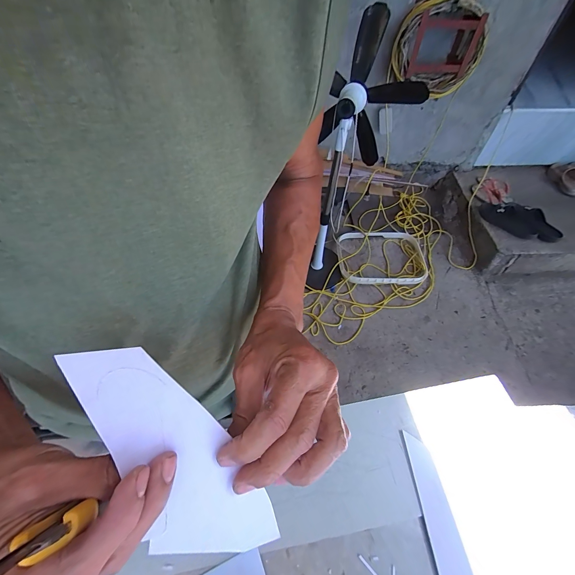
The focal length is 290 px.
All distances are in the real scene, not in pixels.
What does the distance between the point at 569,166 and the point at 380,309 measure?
132.3 centimetres

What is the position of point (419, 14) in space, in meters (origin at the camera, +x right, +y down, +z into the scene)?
(0.461, -0.950, 0.998)

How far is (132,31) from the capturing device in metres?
0.127

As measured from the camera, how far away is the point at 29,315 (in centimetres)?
21.5

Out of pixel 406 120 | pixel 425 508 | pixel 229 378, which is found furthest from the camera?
pixel 406 120

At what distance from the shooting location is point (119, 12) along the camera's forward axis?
121 millimetres

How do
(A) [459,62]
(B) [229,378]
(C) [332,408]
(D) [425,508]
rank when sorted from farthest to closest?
(A) [459,62] → (D) [425,508] → (B) [229,378] → (C) [332,408]

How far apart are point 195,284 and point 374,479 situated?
0.340 metres

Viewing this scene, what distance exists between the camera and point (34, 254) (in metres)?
0.170

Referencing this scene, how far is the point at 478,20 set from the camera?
3.416 feet

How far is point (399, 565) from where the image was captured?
1.072 ft

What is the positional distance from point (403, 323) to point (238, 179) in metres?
1.281

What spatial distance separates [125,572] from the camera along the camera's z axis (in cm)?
32.3

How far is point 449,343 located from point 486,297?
349 mm

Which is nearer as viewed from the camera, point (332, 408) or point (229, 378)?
point (332, 408)

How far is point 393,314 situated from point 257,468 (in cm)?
128.8

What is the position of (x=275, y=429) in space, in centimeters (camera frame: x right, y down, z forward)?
(-0.7, 9.1, 18.3)

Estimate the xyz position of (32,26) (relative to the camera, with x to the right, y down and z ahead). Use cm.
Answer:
(-9.9, -10.1, 11.1)

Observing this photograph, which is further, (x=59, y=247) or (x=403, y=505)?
(x=403, y=505)

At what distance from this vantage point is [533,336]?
132.0cm

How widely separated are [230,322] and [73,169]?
6.65 inches

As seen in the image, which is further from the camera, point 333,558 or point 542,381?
point 542,381

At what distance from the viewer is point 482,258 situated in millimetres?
1436
